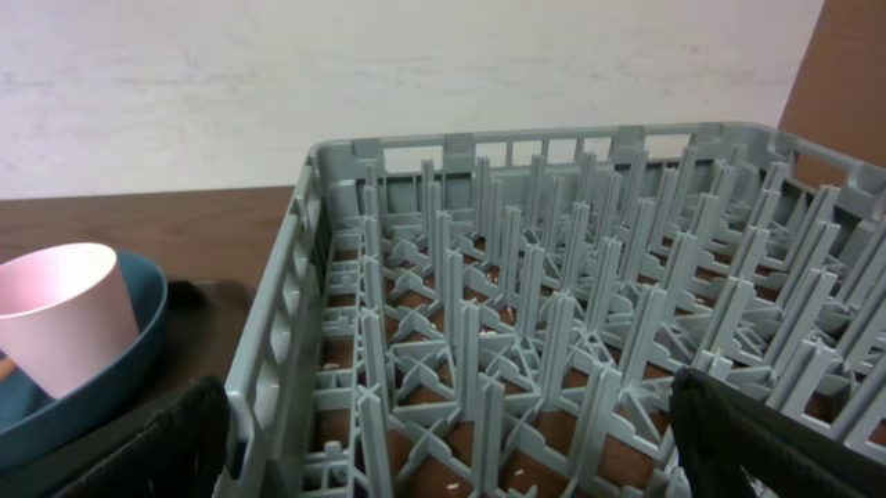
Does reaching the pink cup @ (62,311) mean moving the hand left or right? Left
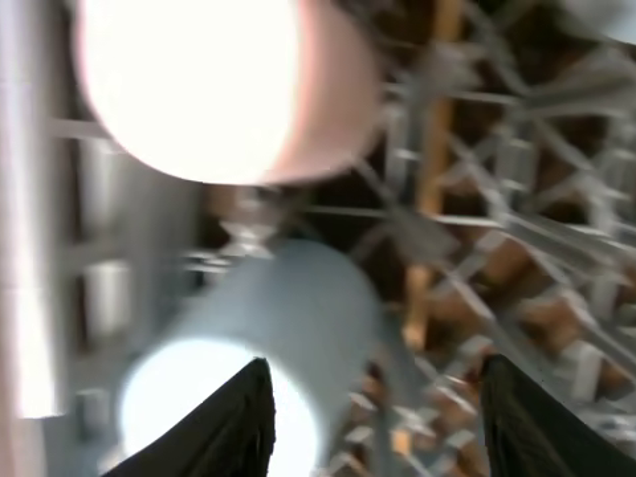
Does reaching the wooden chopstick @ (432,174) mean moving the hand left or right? Right
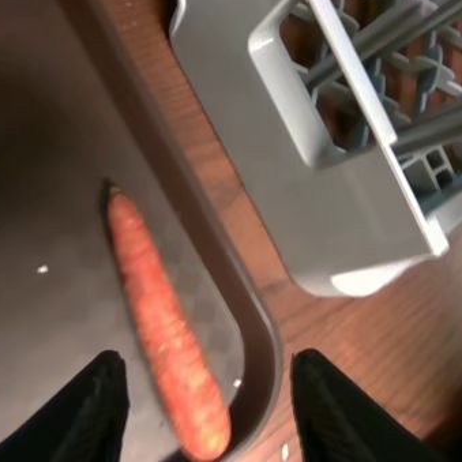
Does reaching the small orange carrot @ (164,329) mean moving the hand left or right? Left
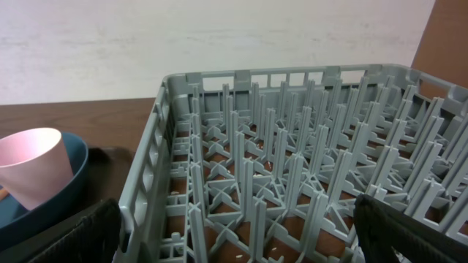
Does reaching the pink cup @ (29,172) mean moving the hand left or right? Left
